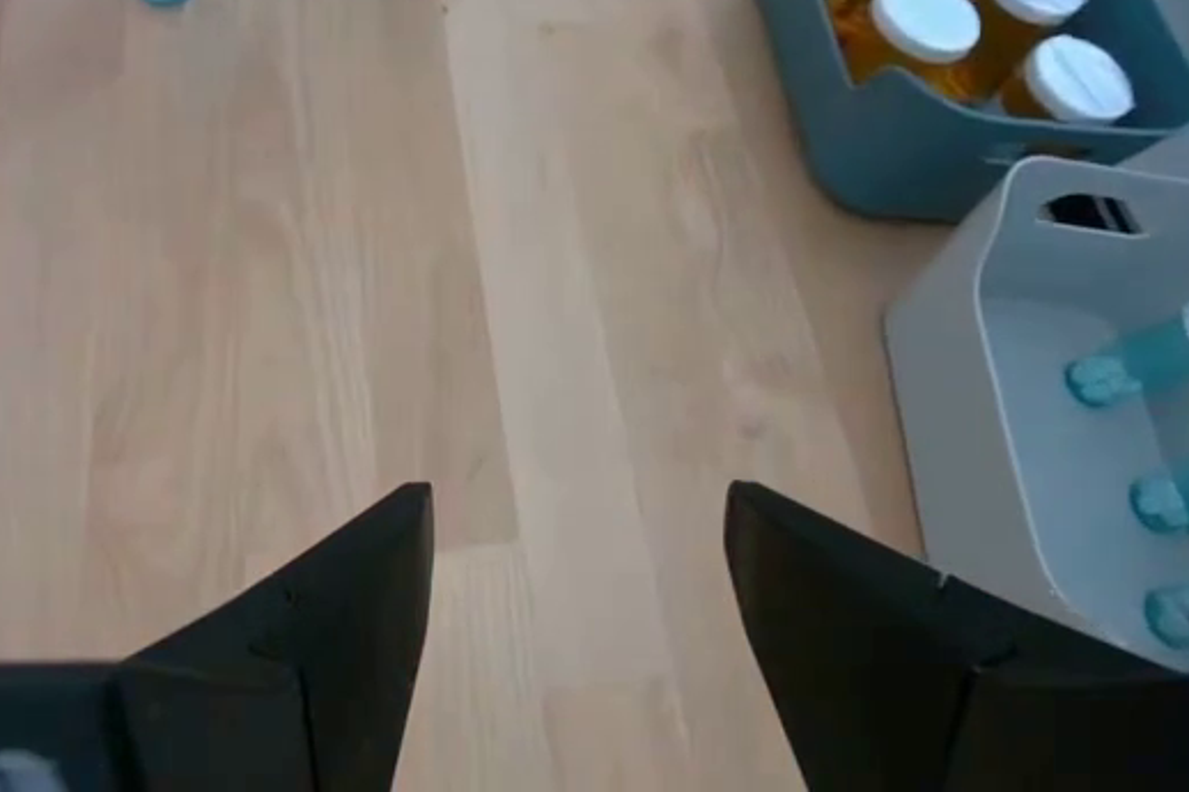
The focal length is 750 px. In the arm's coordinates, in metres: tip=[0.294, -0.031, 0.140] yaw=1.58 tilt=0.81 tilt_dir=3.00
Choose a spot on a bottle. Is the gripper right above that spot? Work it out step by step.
Bottle: pixel (1183, 347)
Where the gripper would land: (467, 633)
Error right in the picture ≈ 0.264 m
Error up in the picture ≈ 0.102 m
Picture right, in the arm's axes = (cos(yaw), sin(yaw)) = (cos(1.58), sin(1.58)) = (-0.009, 1.000)
Picture up, in the arm's axes = (-sin(yaw), cos(yaw)) = (-1.000, -0.009)
Move = error right * picture right + error up * picture up = 0.264 * (-0.009, 1.000) + 0.102 * (-1.000, -0.009) = (-0.104, 0.263) m
Goal = tip + move = (0.294, -0.031) + (-0.104, 0.263) = (0.190, 0.232) m
Length of the move = sqrt((-0.104)^2 + 0.263^2) = 0.283 m
Lined up (within 0.02 m)? 0.283 >= 0.02, so no
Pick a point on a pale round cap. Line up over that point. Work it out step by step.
Pale round cap: pixel (923, 14)
Where the gripper would land: (467, 633)
Error right in the picture ≈ 0.177 m
Error up in the picture ≈ 0.240 m
Picture right, in the arm's axes = (cos(yaw), sin(yaw)) = (cos(1.58), sin(1.58)) = (-0.009, 1.000)
Picture up, in the arm's axes = (-sin(yaw), cos(yaw)) = (-1.000, -0.009)
Move = error right * picture right + error up * picture up = 0.177 * (-0.009, 1.000) + 0.240 * (-1.000, -0.009) = (-0.242, 0.175) m
Goal = tip + move = (0.294, -0.031) + (-0.242, 0.175) = (0.052, 0.144) m
Length of the move = sqrt((-0.242)^2 + 0.175^2) = 0.299 m
Lined up already (within 0.02 m)? 0.299 >= 0.02, so no
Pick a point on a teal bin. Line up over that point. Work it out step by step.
Teal bin: pixel (912, 152)
Where the gripper would land: (467, 633)
Error right in the picture ≈ 0.171 m
Error up in the picture ≈ 0.182 m
Picture right, in the arm's axes = (cos(yaw), sin(yaw)) = (cos(1.58), sin(1.58)) = (-0.009, 1.000)
Picture up, in the arm's axes = (-sin(yaw), cos(yaw)) = (-1.000, -0.009)
Move = error right * picture right + error up * picture up = 0.171 * (-0.009, 1.000) + 0.182 * (-1.000, -0.009) = (-0.184, 0.169) m
Goal = tip + move = (0.294, -0.031) + (-0.184, 0.169) = (0.110, 0.138) m
Length of the move = sqrt((-0.184)^2 + 0.169^2) = 0.250 m
Lined up already (within 0.02 m)? 0.250 >= 0.02, so no
